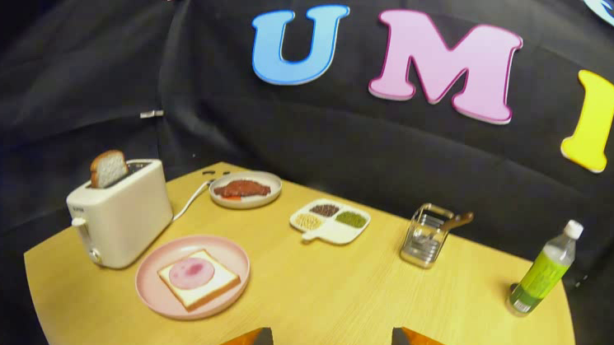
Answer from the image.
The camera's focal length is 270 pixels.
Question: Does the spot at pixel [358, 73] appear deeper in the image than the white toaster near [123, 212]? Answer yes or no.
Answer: yes

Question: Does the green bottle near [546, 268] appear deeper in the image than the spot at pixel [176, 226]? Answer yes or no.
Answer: no

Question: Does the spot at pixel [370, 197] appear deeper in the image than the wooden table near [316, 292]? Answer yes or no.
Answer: yes

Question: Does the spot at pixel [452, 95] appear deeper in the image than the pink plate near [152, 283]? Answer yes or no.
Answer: yes

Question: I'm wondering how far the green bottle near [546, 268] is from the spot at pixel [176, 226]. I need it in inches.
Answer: 28.5

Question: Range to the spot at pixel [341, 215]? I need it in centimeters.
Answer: 60.8

